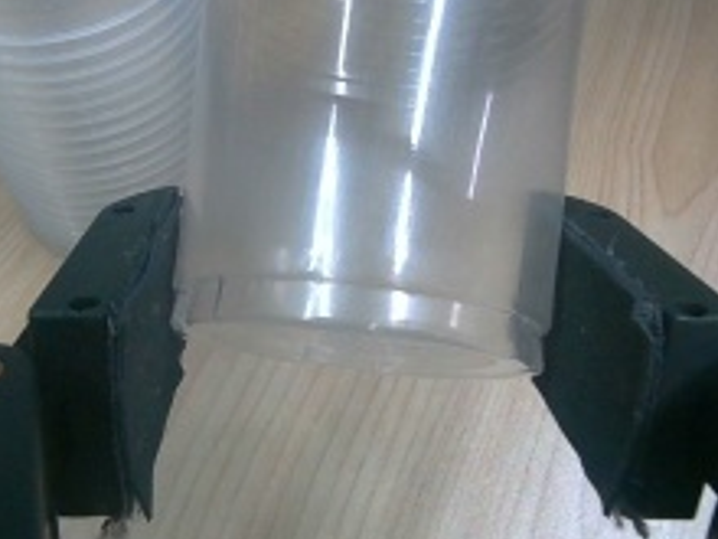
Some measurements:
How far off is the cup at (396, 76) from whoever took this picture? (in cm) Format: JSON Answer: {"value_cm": 7.7}
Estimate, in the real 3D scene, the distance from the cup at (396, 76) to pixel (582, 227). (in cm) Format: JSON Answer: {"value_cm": 3.3}
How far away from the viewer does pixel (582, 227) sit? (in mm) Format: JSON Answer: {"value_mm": 93}
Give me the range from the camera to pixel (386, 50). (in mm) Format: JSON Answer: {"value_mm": 77}
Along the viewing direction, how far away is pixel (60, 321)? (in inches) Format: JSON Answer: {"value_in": 2.8}
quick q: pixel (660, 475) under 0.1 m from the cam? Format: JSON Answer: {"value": true}
